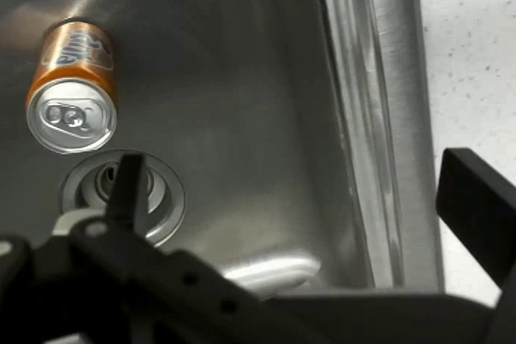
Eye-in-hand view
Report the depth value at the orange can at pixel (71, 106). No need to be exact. 33 centimetres.
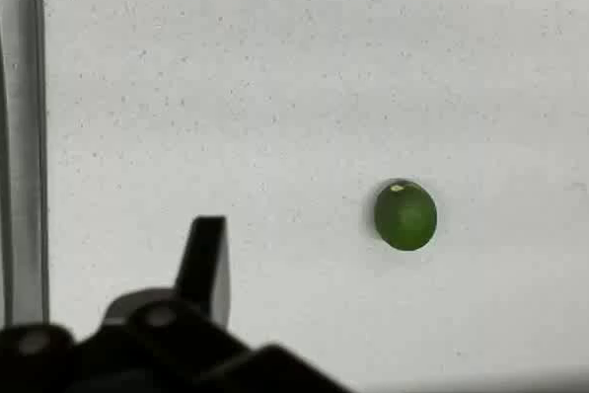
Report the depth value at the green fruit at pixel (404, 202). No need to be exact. 65 centimetres.
